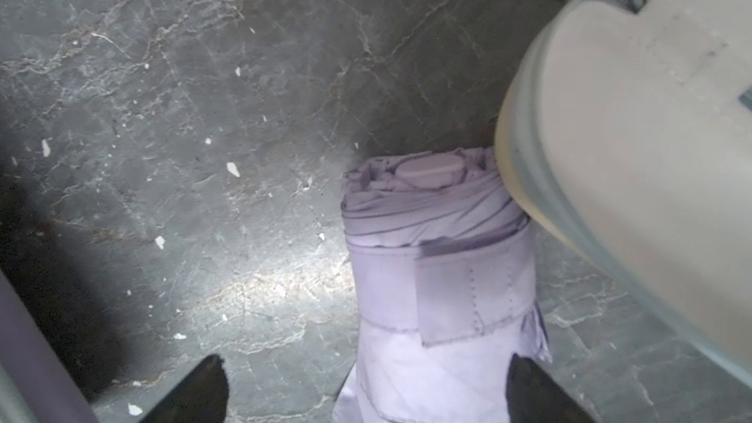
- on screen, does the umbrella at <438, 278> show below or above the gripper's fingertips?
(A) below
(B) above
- (B) above
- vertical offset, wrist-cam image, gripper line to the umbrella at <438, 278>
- Up 0.6 cm
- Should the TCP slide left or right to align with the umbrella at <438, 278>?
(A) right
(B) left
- (A) right
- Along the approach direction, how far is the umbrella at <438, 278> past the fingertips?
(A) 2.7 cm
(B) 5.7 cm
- (A) 2.7 cm
